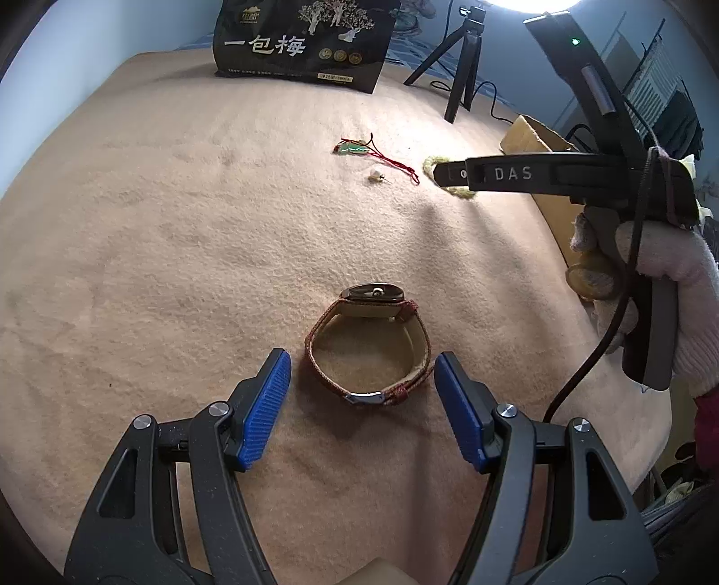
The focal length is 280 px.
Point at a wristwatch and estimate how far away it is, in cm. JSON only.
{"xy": [375, 299], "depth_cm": 13.1}
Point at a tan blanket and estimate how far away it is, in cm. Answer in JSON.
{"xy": [185, 226], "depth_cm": 14.4}
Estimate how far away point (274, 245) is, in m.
0.154
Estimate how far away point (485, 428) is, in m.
0.066
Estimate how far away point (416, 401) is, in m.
0.130
